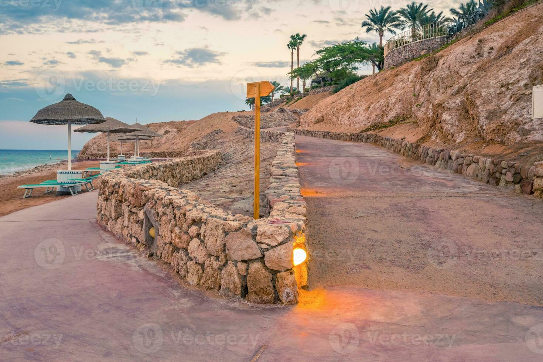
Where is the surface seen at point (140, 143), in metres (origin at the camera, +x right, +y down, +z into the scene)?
(-18.49, -5.28, 55.62)

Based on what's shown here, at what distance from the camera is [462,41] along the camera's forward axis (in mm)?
16797

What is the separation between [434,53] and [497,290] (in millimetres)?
21030

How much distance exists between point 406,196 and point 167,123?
5688 cm

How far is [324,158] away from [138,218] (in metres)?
8.64

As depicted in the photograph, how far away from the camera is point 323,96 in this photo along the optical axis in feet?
156

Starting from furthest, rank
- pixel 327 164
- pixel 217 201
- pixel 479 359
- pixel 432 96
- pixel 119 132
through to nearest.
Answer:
pixel 119 132
pixel 432 96
pixel 327 164
pixel 217 201
pixel 479 359

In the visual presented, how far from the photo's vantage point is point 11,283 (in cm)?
473

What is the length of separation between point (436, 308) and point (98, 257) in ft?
15.4

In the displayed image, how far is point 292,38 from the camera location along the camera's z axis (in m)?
68.1

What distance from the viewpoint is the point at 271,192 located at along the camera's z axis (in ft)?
21.4

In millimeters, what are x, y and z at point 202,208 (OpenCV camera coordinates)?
(-872, 346, 5027)

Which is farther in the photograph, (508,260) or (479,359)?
(508,260)

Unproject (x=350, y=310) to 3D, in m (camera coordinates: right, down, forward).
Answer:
(0.75, 1.22, 3.73)

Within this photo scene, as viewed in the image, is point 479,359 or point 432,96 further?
point 432,96

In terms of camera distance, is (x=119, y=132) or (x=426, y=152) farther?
(x=119, y=132)

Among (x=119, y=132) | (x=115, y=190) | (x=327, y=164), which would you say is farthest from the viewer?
(x=119, y=132)

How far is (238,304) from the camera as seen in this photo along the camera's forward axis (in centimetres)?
399

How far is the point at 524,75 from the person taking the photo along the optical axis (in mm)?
9766

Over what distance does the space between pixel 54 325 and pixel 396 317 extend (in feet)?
10.1

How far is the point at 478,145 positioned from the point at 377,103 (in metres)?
13.5

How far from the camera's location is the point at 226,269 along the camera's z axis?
4.17 metres

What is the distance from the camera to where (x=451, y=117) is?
1202 cm
